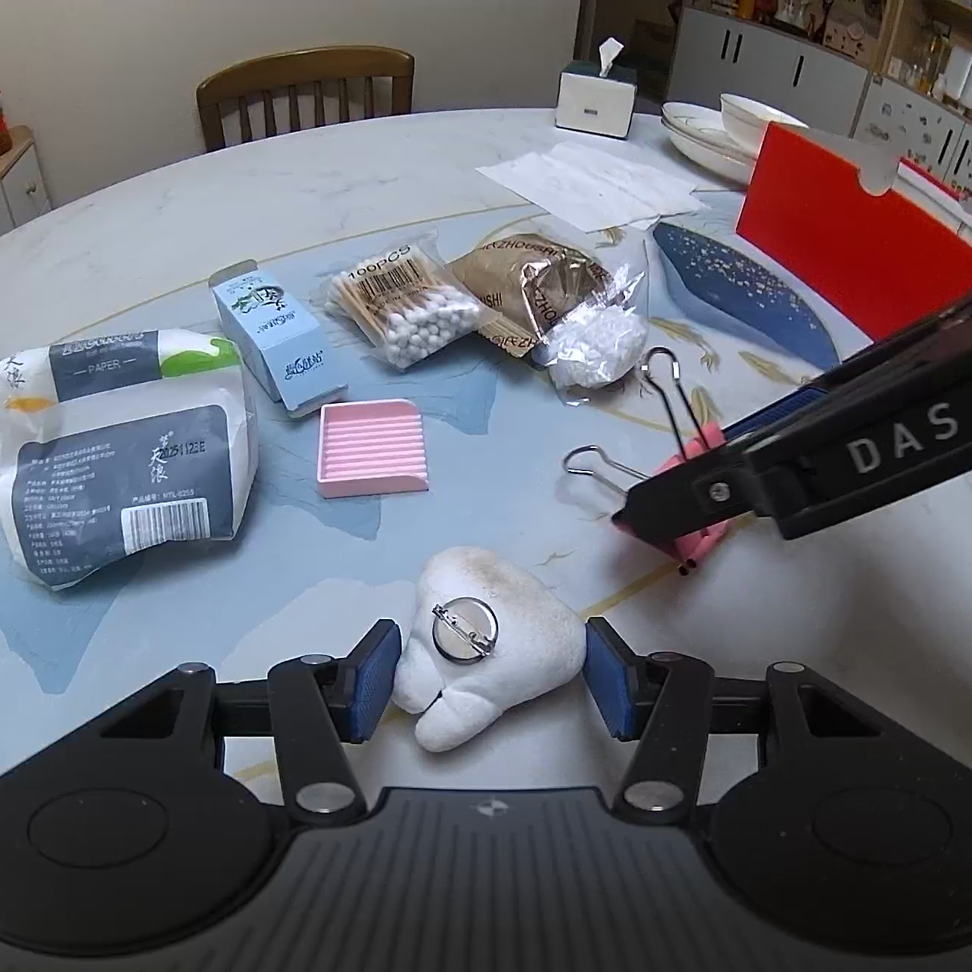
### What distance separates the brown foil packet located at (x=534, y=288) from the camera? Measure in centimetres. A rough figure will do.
~25 centimetres.

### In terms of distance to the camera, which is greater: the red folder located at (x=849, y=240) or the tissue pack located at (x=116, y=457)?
The red folder.

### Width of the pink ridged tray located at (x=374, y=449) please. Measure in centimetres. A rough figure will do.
~4 centimetres.

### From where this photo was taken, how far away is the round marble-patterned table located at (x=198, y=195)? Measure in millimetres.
~391 millimetres.

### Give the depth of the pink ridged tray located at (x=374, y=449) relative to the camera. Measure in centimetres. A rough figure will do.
~22 centimetres.

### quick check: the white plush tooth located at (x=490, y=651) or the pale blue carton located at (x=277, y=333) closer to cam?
The white plush tooth.

